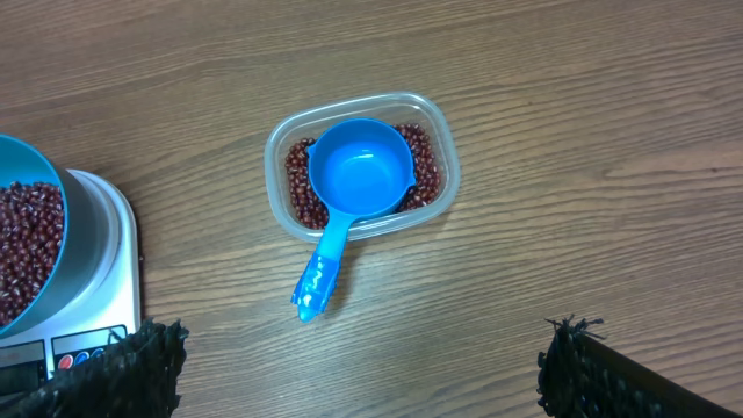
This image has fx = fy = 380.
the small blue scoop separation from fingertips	27.6 centimetres
